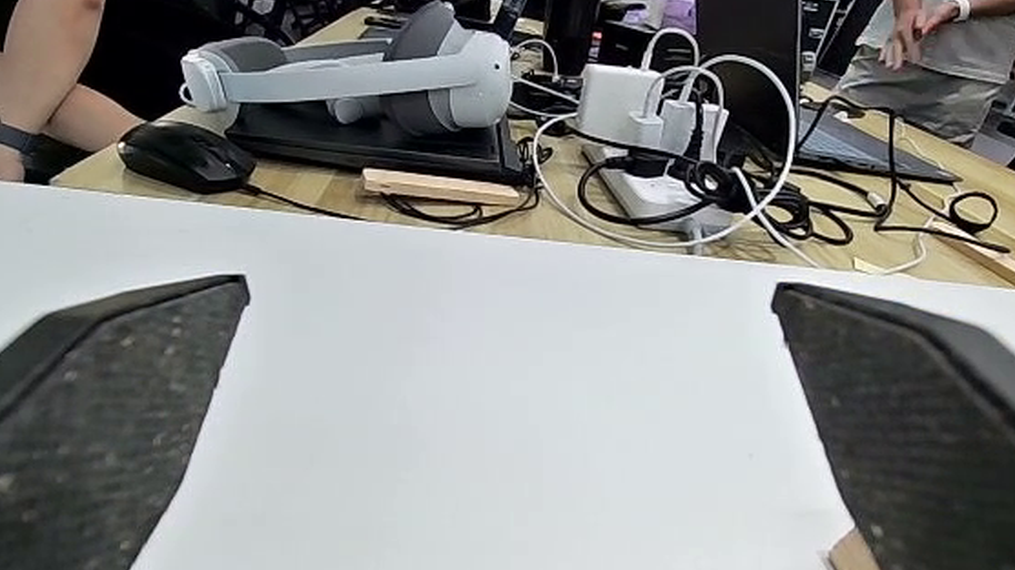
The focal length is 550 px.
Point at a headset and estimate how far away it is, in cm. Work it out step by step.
Location: (438, 81)
Endpoints: (186, 101), (509, 58)
Span in the image = √((509 − 186)² + (101 − 58)²) = 326 px
True span ≈ 28.9 cm
Distance = focal length × true span / span in the image = 550 × 28.9 / 326 = 48.8 cm
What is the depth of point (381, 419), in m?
0.249
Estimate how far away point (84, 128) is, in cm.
74.6
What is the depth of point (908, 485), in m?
0.065
